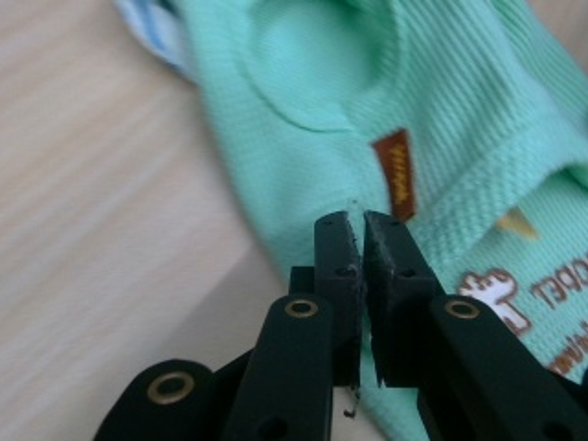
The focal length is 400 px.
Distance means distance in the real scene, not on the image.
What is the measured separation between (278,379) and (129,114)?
0.383ft

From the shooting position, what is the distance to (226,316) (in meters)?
0.119

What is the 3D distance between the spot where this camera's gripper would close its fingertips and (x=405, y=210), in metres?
0.019

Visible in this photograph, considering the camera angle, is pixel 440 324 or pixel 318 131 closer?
pixel 440 324

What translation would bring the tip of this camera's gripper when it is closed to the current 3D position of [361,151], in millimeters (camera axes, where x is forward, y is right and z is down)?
(10, 3, -29)

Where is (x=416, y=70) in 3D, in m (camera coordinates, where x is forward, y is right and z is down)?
(0.125, 0.039, -0.048)

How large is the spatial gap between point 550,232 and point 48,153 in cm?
16.4

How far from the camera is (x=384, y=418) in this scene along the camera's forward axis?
3.61 inches

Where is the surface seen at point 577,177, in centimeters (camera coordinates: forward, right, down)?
(12.9, 9.7, -1.5)

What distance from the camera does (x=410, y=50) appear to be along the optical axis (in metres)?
0.126

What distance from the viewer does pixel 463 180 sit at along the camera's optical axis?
4.18 inches

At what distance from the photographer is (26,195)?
5.04 inches

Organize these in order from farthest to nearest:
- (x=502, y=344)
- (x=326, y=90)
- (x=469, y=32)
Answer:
(x=326, y=90), (x=469, y=32), (x=502, y=344)

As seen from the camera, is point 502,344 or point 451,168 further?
point 451,168

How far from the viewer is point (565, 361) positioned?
101mm

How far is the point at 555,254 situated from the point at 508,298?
27 mm

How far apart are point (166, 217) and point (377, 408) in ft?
0.273

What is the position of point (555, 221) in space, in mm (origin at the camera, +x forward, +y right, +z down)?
(125, 87, 0)

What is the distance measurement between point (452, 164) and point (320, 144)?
0.039 m

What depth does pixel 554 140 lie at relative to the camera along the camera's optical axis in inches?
4.26

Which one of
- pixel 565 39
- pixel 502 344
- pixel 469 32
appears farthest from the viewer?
pixel 565 39

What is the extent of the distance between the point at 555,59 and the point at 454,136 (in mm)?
87

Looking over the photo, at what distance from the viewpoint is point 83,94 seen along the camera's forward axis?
0.142 metres

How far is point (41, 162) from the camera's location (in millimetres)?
132

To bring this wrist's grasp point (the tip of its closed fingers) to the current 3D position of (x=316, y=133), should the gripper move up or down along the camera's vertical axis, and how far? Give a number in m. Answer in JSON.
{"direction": "up", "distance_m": 0.034}

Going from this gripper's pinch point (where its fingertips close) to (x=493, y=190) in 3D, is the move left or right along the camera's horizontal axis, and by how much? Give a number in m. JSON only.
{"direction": "right", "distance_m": 0.034}

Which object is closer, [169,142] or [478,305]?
[478,305]
